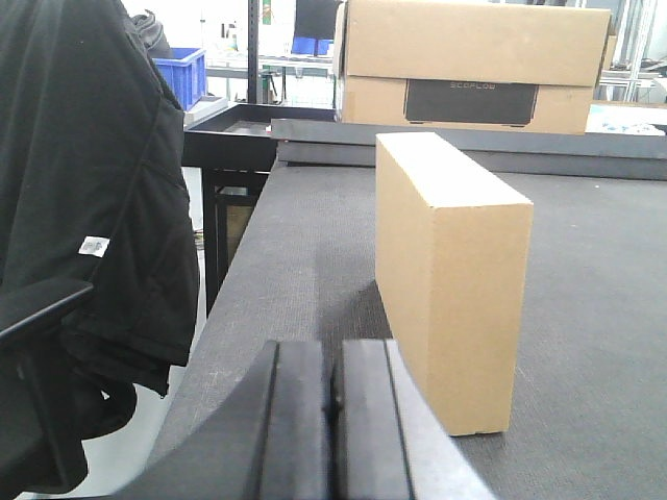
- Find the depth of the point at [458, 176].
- 0.336 m
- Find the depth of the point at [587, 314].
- 0.478 m
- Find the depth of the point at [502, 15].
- 0.938 m
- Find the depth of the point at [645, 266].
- 0.591 m
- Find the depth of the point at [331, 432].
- 0.081 m
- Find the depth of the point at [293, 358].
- 0.097 m
